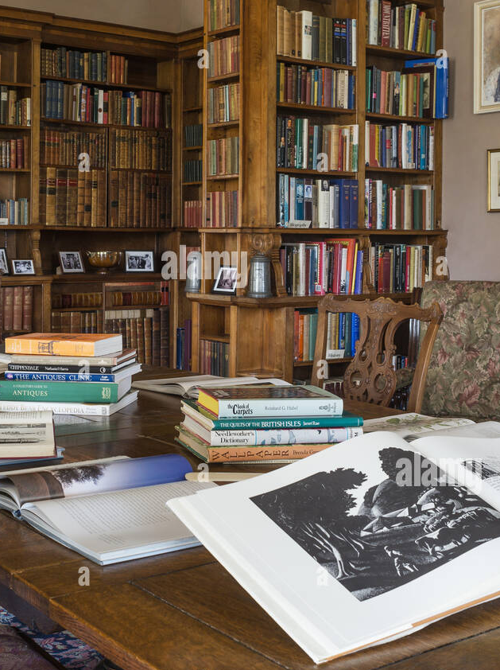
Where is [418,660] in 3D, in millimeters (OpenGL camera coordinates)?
(147, -285, -834)

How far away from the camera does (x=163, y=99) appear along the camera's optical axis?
270 inches

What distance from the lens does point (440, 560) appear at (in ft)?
3.13

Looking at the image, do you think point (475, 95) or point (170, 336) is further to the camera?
point (170, 336)

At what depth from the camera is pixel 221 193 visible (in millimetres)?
5081

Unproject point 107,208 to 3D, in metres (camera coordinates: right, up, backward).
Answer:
(-1.02, 0.91, -6.57)

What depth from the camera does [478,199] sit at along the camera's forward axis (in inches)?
206

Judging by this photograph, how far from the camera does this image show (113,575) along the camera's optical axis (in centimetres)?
103

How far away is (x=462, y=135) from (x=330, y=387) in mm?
1627

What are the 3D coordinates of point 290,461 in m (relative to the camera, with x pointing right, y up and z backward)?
(0.06, -0.20, -1.50)

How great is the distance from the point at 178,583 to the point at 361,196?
14.4 ft

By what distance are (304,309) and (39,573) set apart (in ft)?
13.6

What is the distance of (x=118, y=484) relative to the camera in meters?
1.30

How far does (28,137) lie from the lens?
6.03 m

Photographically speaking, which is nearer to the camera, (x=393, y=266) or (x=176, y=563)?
(x=176, y=563)

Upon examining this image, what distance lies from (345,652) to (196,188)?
6227 mm

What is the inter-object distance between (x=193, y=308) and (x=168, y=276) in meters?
1.77

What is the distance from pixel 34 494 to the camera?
4.00 feet

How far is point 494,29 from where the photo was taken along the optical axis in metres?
4.99

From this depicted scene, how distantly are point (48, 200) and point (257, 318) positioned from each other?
2061 mm

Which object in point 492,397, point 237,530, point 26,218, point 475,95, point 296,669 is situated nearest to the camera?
point 296,669

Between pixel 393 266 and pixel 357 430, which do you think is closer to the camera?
pixel 357 430

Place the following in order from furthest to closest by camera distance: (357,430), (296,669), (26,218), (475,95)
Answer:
(26,218)
(475,95)
(357,430)
(296,669)
